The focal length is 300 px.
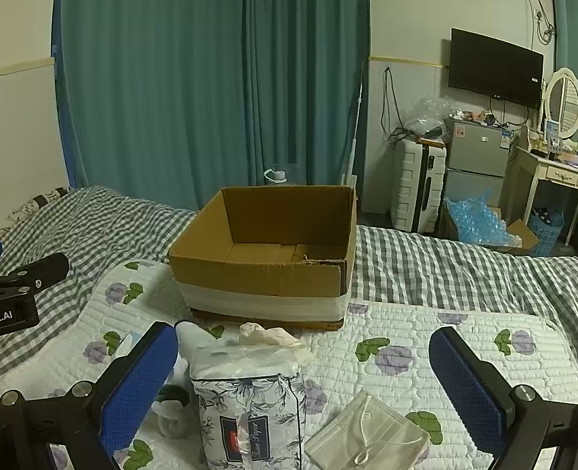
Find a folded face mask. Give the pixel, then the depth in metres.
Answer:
[368, 448], 0.206 metres

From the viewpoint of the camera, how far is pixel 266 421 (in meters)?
0.194

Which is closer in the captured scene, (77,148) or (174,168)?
(77,148)

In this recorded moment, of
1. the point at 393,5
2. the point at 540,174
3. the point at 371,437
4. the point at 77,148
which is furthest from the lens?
the point at 393,5

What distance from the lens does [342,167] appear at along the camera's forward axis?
2.184 m

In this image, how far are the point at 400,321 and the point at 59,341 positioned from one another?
0.499 m

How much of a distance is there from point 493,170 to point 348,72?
1.198 metres

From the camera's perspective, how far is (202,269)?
33.6 centimetres

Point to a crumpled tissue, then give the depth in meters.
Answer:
[268, 335], 0.307 meters

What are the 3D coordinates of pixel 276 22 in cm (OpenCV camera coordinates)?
(-11.1, -156.3, 182.7)

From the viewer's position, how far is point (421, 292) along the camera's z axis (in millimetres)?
415

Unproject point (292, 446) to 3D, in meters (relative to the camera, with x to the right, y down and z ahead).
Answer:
(0.001, 0.170, 0.201)

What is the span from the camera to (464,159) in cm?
150.9

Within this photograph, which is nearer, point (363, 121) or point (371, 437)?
point (371, 437)

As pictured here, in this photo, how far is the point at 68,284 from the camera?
0.429 metres

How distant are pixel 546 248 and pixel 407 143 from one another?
1205 mm

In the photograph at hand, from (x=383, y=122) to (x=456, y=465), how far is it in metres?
2.075

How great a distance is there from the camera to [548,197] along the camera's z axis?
159.9 centimetres

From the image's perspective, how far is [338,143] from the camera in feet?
7.077
